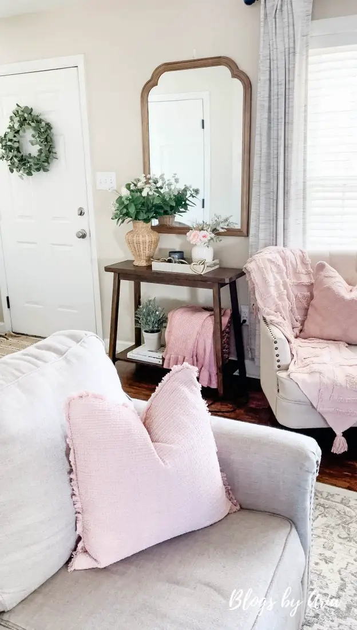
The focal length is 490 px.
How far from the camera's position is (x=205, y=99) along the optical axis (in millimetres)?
2961

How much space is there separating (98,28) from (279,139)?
1.49 metres

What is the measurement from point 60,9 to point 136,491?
3355mm

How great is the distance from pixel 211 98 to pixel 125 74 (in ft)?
2.16

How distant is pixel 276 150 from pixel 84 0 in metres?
1.66

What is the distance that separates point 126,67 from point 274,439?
2.75 m

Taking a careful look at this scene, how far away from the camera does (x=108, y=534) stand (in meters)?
1.07

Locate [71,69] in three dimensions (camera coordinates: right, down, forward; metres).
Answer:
(-0.73, -1.67, 3.36)

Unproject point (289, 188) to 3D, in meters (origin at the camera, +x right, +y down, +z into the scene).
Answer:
(0.61, -0.70, 2.74)

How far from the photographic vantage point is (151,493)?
1.08 metres

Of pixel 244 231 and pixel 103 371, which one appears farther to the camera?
pixel 244 231

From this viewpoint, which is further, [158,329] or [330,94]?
[158,329]

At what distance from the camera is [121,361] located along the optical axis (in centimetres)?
357

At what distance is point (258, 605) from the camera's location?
100 centimetres

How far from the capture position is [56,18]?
10.9ft

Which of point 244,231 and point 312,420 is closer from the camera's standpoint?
point 312,420

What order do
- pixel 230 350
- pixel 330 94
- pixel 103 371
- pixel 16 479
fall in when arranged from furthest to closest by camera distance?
pixel 230 350 > pixel 330 94 > pixel 103 371 > pixel 16 479

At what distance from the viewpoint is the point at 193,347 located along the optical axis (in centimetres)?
288

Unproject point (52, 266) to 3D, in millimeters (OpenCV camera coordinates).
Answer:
(-977, -379, 3830)

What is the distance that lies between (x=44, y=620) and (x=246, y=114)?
8.72ft

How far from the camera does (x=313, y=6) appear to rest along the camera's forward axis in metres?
2.61

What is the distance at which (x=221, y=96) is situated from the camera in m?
2.91

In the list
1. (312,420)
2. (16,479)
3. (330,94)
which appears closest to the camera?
(16,479)
